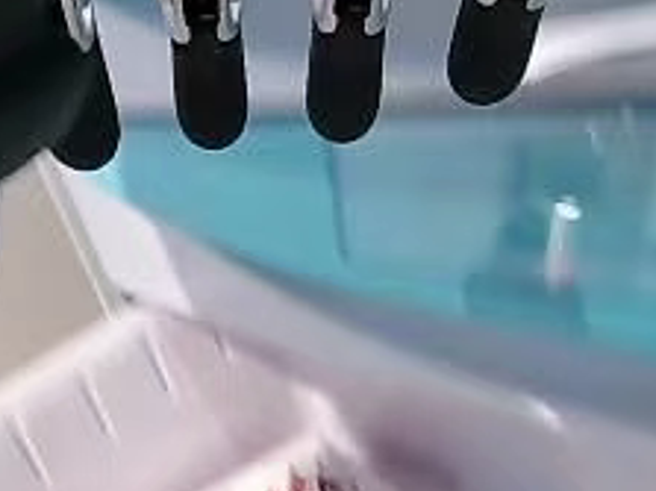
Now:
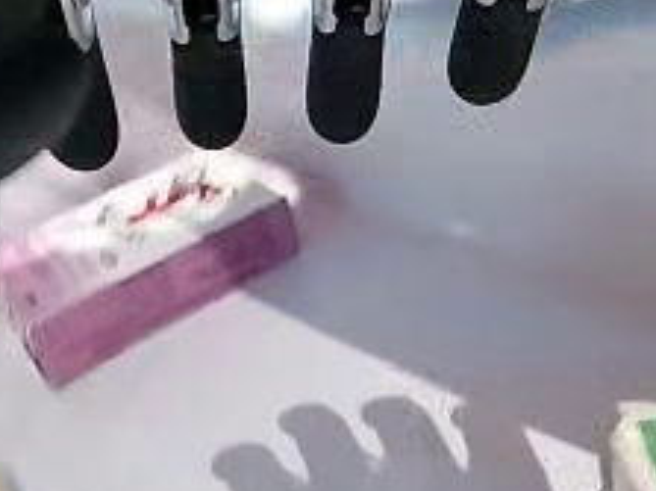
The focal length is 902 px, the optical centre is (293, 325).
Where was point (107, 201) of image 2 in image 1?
out of view
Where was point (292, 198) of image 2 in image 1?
out of view
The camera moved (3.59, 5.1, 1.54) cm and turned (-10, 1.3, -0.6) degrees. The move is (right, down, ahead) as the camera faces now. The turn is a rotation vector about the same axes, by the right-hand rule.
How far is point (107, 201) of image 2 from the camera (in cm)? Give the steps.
In image 1: out of view, so can't triangulate
Depth by eye ≈ 35.7 cm
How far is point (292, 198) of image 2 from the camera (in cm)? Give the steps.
In image 1: out of view, so can't triangulate
Depth by eye ≈ 33.4 cm
